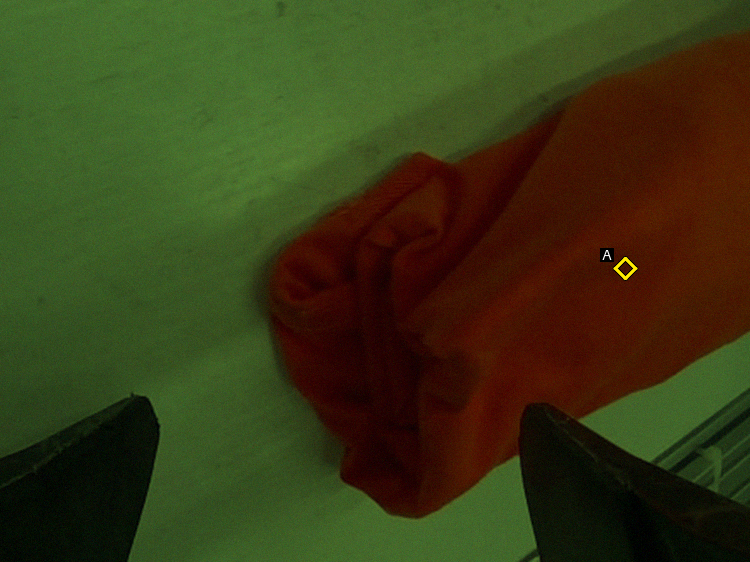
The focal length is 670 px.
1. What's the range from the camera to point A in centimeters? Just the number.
16.7
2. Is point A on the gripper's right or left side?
right
